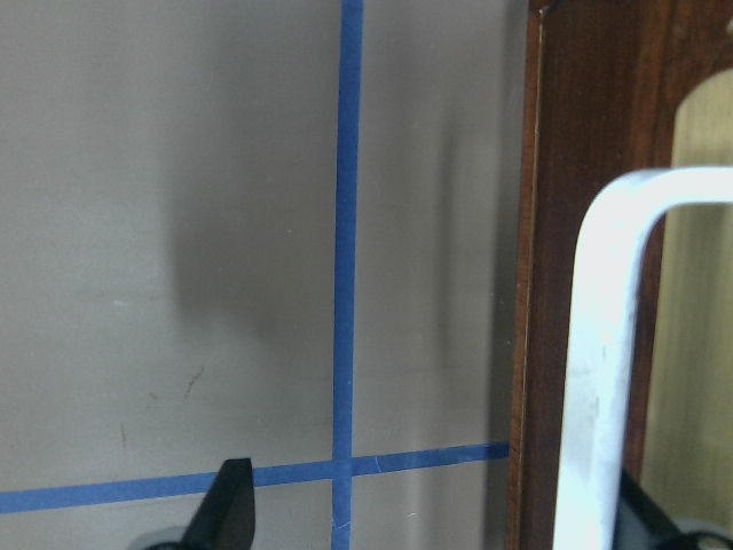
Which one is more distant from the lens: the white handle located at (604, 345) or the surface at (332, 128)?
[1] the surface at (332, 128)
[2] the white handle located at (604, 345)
1
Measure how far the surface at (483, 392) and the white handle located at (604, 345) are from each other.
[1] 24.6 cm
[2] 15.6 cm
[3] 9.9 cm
2
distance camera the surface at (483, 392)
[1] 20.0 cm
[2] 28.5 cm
2
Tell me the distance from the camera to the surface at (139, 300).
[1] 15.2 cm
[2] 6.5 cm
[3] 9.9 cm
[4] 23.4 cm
4
